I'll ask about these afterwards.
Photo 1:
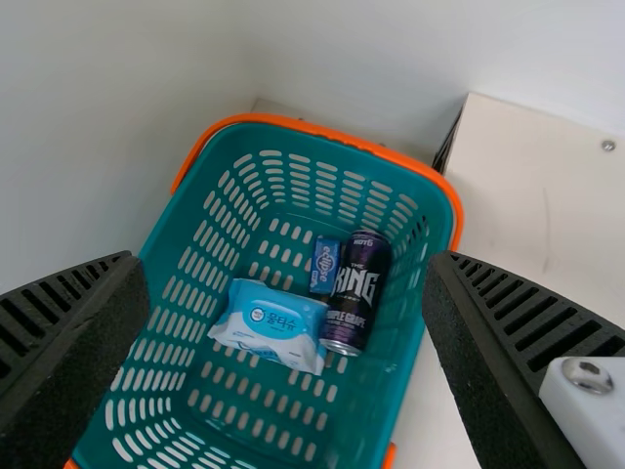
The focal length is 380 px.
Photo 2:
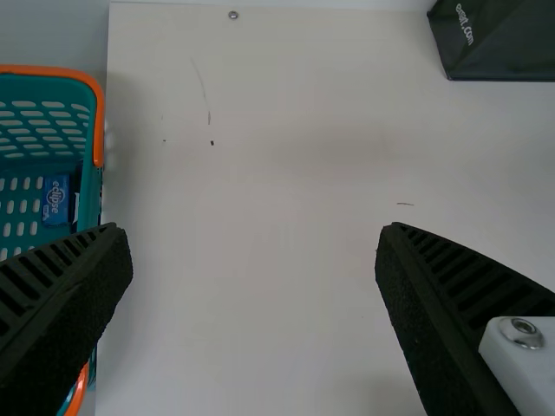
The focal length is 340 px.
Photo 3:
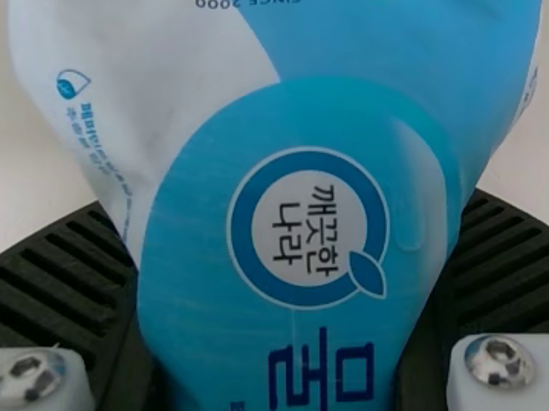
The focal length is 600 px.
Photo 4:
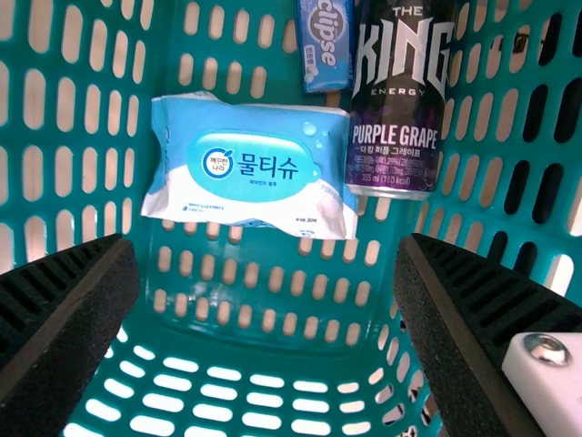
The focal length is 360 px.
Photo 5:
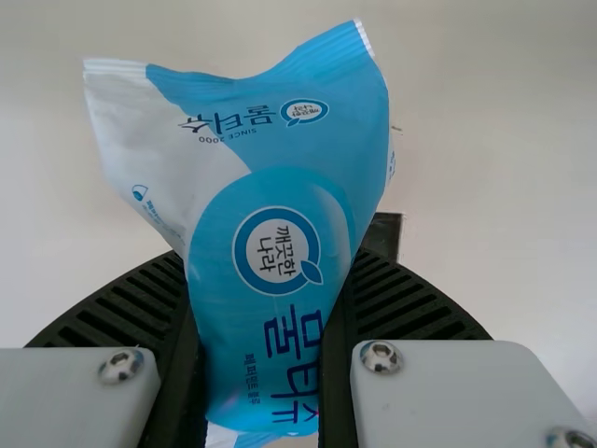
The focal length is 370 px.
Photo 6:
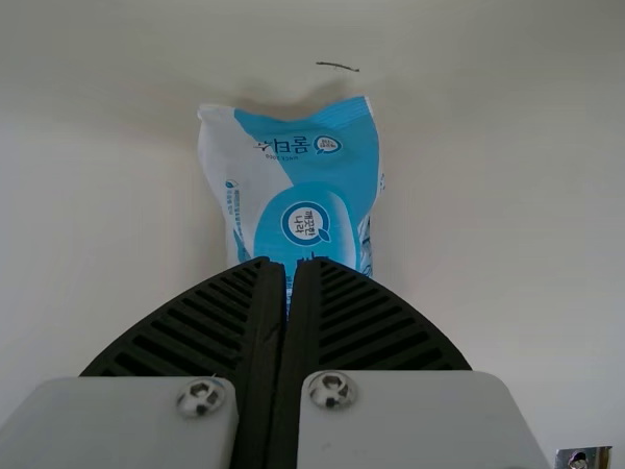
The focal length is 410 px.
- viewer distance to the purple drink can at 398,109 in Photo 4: 8 inches.
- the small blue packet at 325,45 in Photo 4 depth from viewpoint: 9 inches.
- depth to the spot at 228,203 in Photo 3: 3 inches.
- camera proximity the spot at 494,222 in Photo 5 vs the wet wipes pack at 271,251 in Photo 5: The wet wipes pack at 271,251 in Photo 5.
